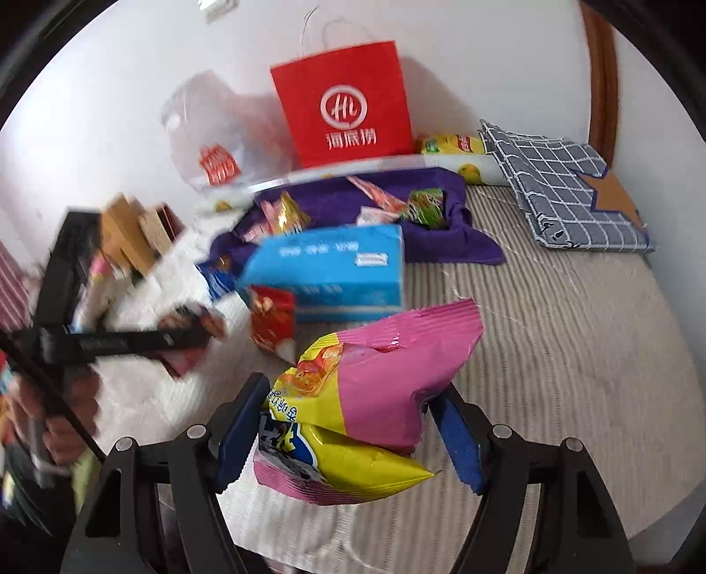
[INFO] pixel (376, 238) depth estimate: 246 millimeters
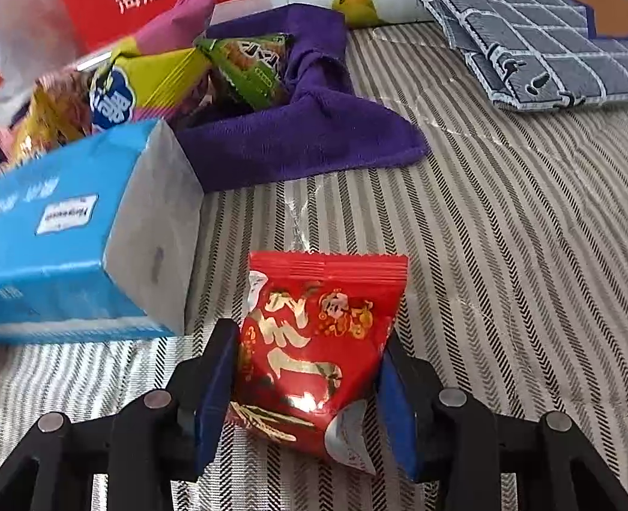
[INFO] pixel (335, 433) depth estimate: 92 millimeters
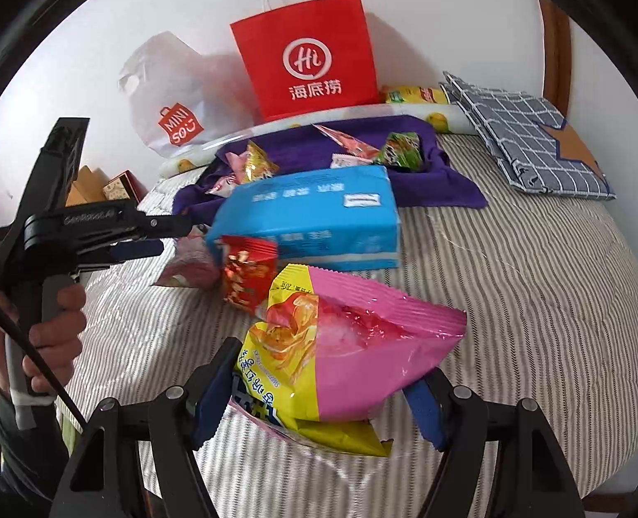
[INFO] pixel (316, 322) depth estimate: 90 millimeters
